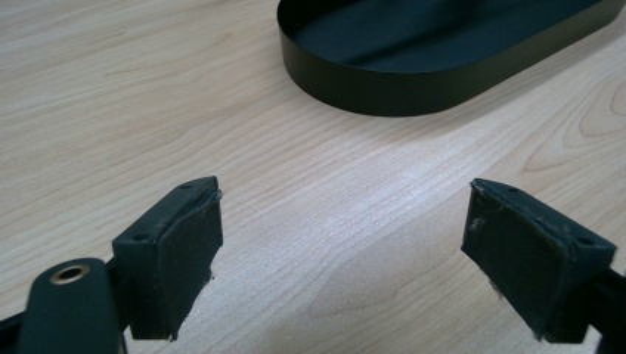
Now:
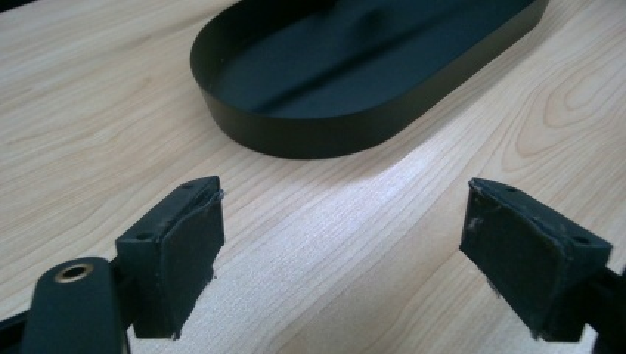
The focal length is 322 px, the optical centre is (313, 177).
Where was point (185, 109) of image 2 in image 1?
[261, 63]
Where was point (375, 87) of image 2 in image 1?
[443, 62]
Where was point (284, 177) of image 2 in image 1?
[352, 128]
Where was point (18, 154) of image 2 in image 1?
[114, 83]
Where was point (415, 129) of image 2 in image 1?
[479, 101]
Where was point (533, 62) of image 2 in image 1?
[605, 55]
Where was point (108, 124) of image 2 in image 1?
[191, 68]
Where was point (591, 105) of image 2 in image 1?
out of view
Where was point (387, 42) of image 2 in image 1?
[456, 24]
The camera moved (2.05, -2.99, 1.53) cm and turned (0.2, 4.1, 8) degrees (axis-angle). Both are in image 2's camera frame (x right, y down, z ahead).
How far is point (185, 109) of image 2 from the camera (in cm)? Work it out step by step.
Same point in image 1: (261, 63)
Lens distortion: small
Corrected for the turn = (261, 63) rotated by (-0.2, -4.1, -8) degrees = (222, 73)
Shift in x = 222 - 185 = 37 px
Pixels from centre = 222 - 313 = -91 px
Depth = (focal length · move right - pixels from centre · move ahead) / shift = (322 · 2.05 - (-91) · 1.53) / 37 = (660.1 - (-139.23)) / 37 = 799.33 / 37 = 21.6 cm
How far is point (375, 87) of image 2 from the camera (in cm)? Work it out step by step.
Same point in image 1: (443, 62)
Lens distortion: small
Corrected for the turn = (443, 62) rotated by (-0.2, -4.1, -8) degrees = (400, 51)
Shift in y = 51 - 87 = -36 px
Pixels from centre = 51 - 177 = -126 px
Depth = (focal length · move down - pixels from centre · move ahead) / shift = (322 · (-2.99) - (-126) · 1.53) / (-36) = (-962.78 - (-192.78)) / (-36) = -770 / (-36) = 21.4 cm
